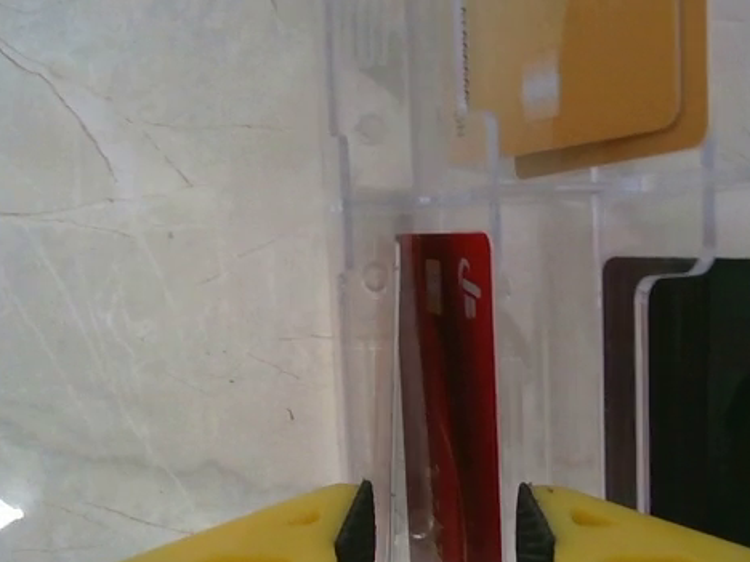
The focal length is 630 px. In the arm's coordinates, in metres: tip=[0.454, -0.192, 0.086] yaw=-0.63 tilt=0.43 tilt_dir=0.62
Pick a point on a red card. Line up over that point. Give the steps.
Red card: pixel (447, 439)
Spot straight below the gripper: (414, 431)
Error right in the picture ≈ 0.005 m
Error up in the picture ≈ 0.003 m
Picture right, in the arm's axes = (cos(yaw), sin(yaw)) = (cos(-0.63), sin(-0.63)) = (0.808, -0.589)
Picture up, in the arm's axes = (-sin(yaw), cos(yaw)) = (0.589, 0.808)
Move = error right × picture right + error up × picture up = 0.005 × (0.808, -0.589) + 0.003 × (0.589, 0.808) = (0.006, -0.001) m
Goal = tip + move = (0.454, -0.192) + (0.006, -0.001) = (0.460, -0.193) m
Distance to move = √(0.006² + (-0.001)²) = 0.006 m
Lined up before the move (within 0.02 m)? 0.006 < 0.02, so yes
